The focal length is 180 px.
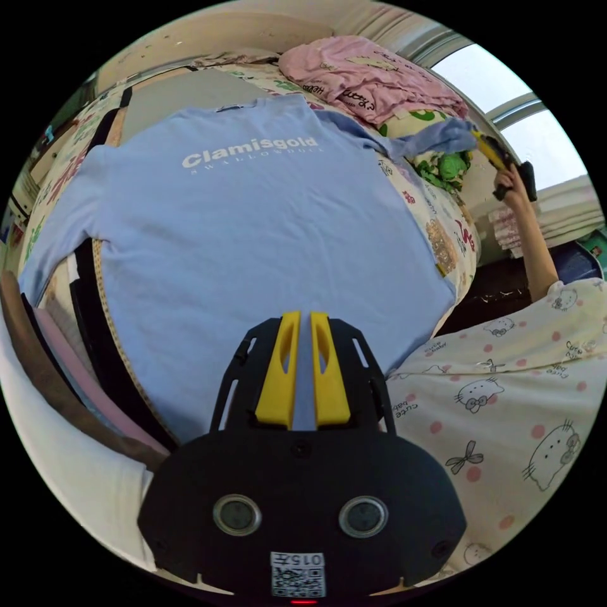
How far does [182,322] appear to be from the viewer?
19.0 centimetres

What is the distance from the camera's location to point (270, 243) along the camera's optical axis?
24.5 centimetres

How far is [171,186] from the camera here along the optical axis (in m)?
0.199

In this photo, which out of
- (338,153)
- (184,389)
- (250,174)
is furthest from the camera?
(338,153)

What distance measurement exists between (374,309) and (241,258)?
0.758 feet

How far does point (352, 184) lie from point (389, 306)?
27.9cm

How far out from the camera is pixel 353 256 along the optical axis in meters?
0.298

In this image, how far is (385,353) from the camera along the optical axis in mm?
297

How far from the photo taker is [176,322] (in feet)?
0.614

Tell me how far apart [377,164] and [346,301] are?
507mm

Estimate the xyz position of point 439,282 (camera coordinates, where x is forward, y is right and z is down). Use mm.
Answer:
(417, 384, -78)

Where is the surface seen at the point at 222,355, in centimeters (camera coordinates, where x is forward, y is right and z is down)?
(20.4, -10.3, 5.7)

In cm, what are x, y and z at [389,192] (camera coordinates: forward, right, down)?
(39.5, 23.2, -32.3)

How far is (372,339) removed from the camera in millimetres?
289

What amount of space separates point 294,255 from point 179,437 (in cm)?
31.1

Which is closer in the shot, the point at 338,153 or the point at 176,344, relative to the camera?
the point at 176,344

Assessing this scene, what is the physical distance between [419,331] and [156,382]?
0.480m

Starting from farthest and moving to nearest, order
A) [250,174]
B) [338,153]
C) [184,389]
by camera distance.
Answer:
[338,153]
[250,174]
[184,389]

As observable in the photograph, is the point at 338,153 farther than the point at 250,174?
Yes

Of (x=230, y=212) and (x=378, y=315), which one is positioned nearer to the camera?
(x=230, y=212)

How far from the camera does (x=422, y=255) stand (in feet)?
1.329

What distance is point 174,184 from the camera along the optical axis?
7.92 inches

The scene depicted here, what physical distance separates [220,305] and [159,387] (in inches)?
5.46
